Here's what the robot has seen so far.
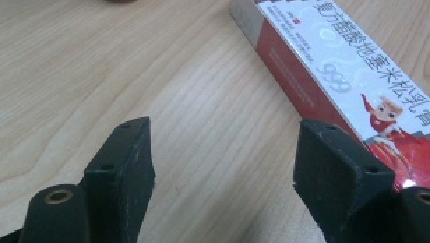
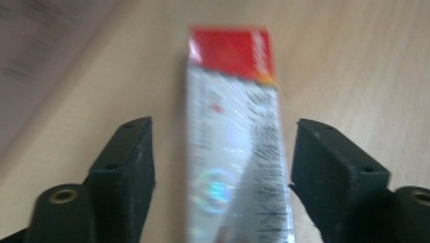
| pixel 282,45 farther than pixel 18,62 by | 0.058 meters |
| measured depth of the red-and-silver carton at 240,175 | 0.118 meters |
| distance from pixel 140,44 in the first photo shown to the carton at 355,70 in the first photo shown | 0.112 meters |
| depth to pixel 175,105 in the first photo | 0.150 meters |
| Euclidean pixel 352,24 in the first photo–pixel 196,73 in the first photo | 0.081 meters |
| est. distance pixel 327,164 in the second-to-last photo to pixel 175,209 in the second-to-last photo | 0.065 meters |
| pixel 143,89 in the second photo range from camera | 0.161 meters |
